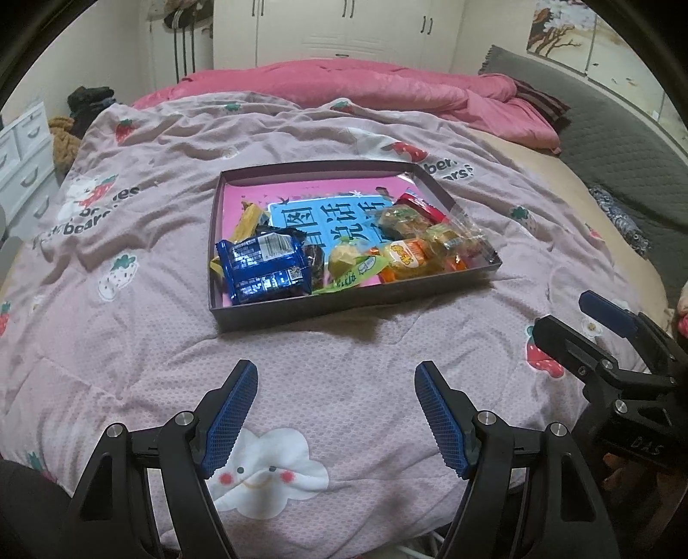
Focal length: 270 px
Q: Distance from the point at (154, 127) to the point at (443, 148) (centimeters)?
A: 64.5
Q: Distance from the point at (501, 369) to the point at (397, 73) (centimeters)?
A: 152.3
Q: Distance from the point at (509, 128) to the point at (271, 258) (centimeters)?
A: 120.2
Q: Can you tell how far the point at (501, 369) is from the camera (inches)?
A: 8.3
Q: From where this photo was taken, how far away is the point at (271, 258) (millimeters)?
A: 206
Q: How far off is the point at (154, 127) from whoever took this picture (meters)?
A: 0.392
